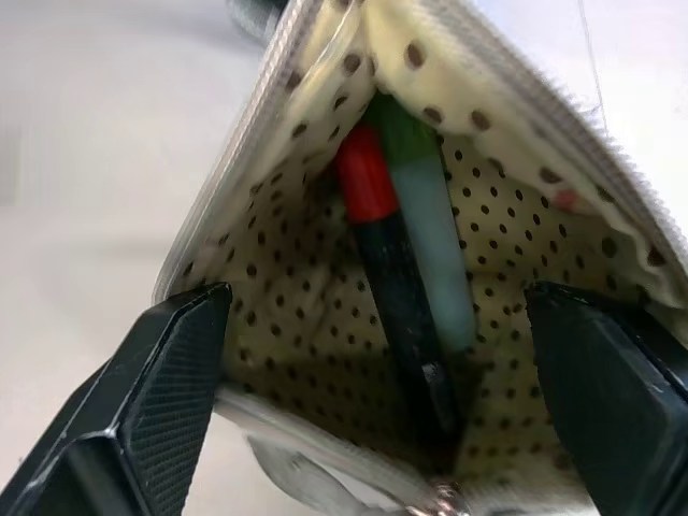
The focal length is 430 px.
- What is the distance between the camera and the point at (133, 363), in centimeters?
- 6.4cm.
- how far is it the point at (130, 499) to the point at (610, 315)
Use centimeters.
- 7.8cm.
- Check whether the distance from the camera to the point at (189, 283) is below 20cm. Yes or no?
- Yes.
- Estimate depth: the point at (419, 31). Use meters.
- 0.068m.
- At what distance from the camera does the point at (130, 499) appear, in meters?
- 0.057m.
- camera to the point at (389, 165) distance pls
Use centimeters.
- 12.5cm.
